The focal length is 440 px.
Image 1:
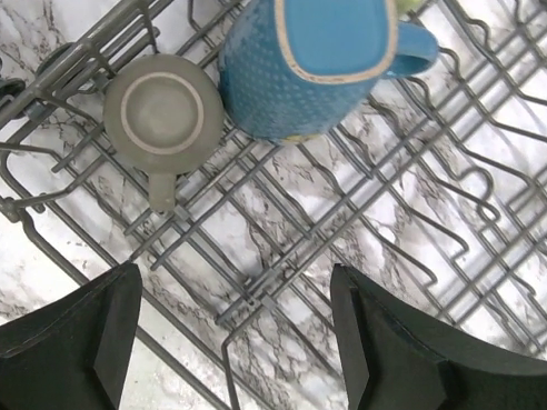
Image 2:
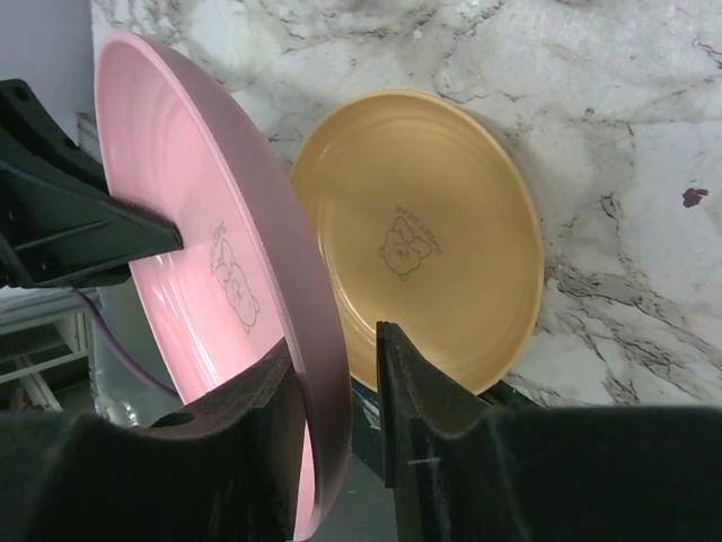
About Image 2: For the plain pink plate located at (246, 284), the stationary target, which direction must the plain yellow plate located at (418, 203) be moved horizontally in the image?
Left.
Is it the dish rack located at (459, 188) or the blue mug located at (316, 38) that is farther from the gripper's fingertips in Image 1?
The dish rack.
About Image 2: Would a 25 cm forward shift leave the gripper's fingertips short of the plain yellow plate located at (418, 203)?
No.
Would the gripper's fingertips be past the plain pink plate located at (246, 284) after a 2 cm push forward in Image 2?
No.
